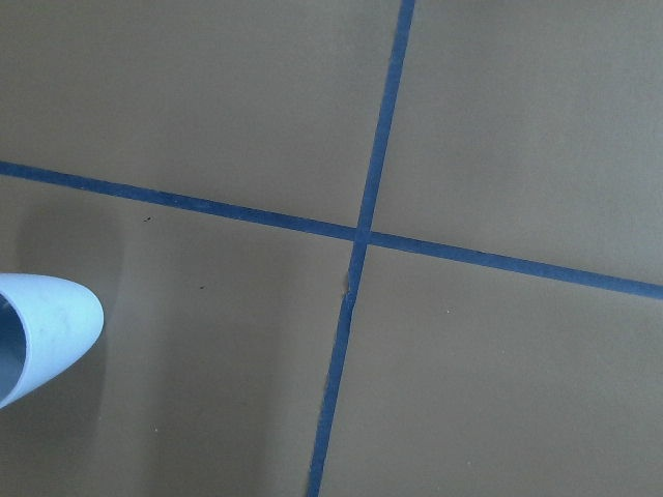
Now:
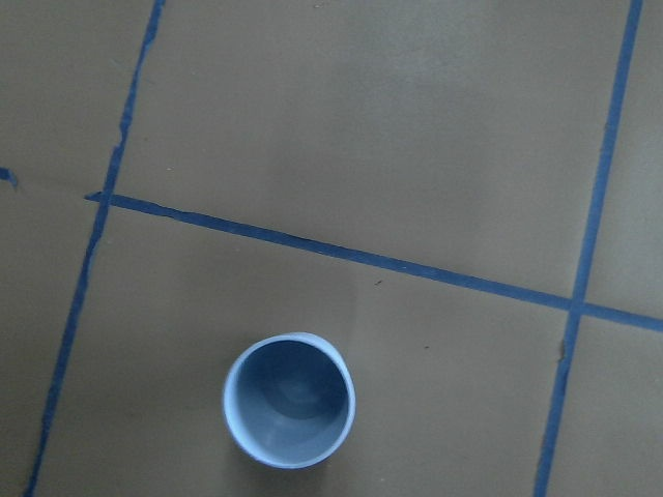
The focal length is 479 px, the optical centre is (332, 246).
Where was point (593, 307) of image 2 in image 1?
[378, 235]
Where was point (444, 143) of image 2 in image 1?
[216, 60]
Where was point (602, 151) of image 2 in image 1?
[389, 64]
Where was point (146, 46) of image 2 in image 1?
out of view
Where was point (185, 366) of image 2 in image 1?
out of view
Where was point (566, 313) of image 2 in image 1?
[351, 243]
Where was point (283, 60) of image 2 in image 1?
out of view
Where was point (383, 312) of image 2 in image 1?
[153, 251]
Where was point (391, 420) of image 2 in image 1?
[164, 367]
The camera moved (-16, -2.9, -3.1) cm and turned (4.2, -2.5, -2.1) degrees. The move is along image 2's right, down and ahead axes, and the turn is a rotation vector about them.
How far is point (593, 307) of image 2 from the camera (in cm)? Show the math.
Match in image 1: (378, 235)
Lens distortion: small
Corrected for the turn = (378, 235) rotated by (-4.2, 2.5, 2.1) degrees = (399, 272)
Shift in x = 399 - 593 = -194 px
Pixels from centre = 399 - 332 = 67 px
Depth = (focal length × move right - pixels from centre × move ahead) / shift = (479 × (-16) - 67 × (-3.1)) / (-194) = (-7664 - (-207.7)) / (-194) = -7456.3 / (-194) = 38.4 cm
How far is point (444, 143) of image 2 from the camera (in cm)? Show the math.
Match in image 1: (216, 60)
Lens distortion: small
Corrected for the turn = (216, 60) rotated by (-4.2, 2.5, 2.1) degrees = (247, 97)
Shift in x = 247 - 444 = -197 px
Pixels from centre = 247 - 332 = -85 px
Depth = (focal length × move right - pixels from centre × move ahead) / shift = (479 × (-16) - (-85) × (-3.1)) / (-197) = (-7664 - 263.5) / (-197) = -7927.5 / (-197) = 40.2 cm
